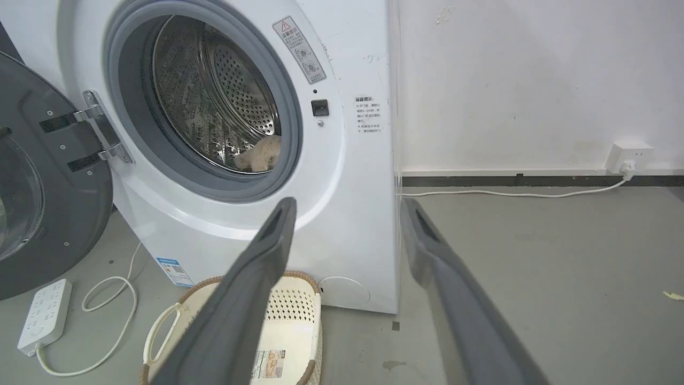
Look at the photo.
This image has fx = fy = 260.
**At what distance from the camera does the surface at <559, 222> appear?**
743 mm

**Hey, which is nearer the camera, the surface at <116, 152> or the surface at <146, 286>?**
The surface at <116, 152>

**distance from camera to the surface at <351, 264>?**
500 mm

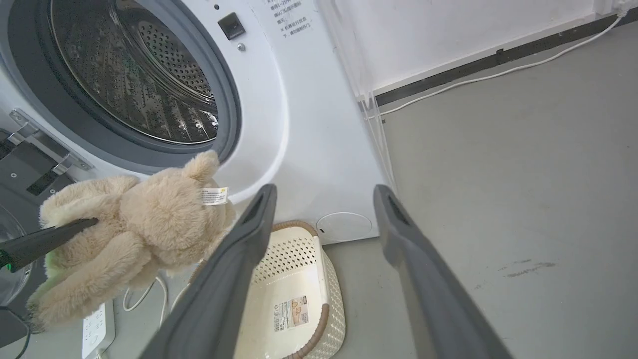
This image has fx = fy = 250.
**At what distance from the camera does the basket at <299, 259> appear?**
558 mm

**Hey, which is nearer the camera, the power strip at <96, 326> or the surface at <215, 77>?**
The surface at <215, 77>

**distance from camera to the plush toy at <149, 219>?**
270 mm

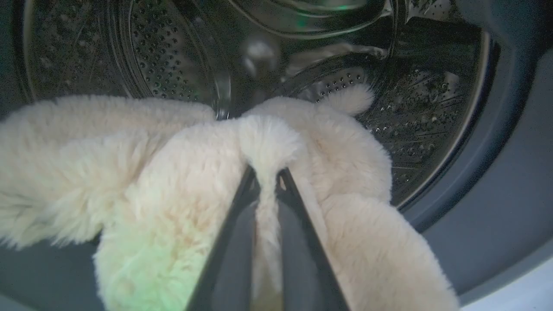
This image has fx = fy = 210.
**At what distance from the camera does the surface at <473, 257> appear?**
142 mm

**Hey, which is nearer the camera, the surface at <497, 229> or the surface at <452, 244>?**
The surface at <497, 229>

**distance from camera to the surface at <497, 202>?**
136 mm

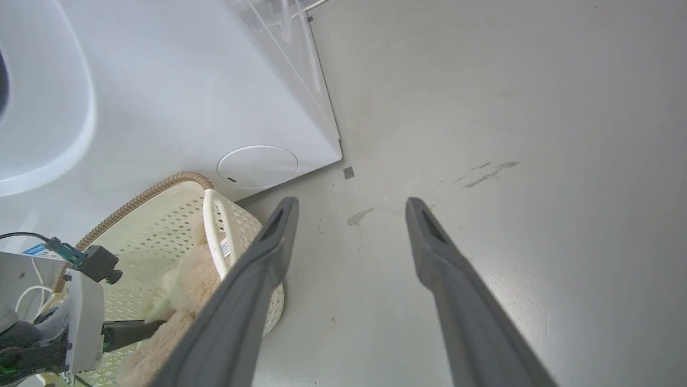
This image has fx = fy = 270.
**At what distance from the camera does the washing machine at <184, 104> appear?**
267 mm

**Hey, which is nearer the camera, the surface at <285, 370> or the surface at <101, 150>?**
The surface at <101, 150>

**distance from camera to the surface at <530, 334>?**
295 mm

